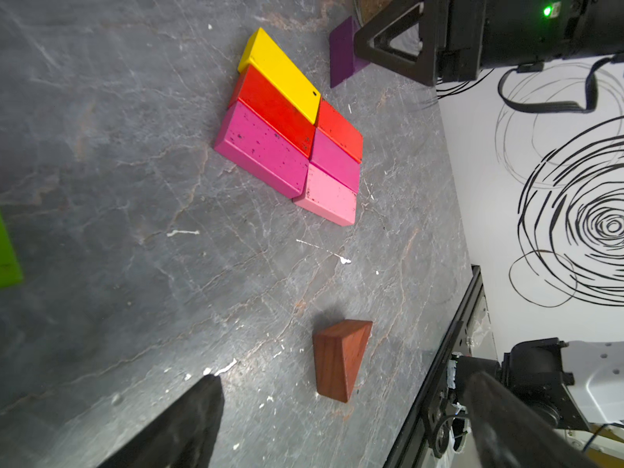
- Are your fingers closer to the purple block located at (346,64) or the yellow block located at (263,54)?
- the yellow block
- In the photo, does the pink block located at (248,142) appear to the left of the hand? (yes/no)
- yes
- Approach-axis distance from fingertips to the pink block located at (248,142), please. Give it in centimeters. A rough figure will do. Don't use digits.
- ten centimetres
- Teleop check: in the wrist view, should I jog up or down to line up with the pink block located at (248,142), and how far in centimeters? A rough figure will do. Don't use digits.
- up: six centimetres
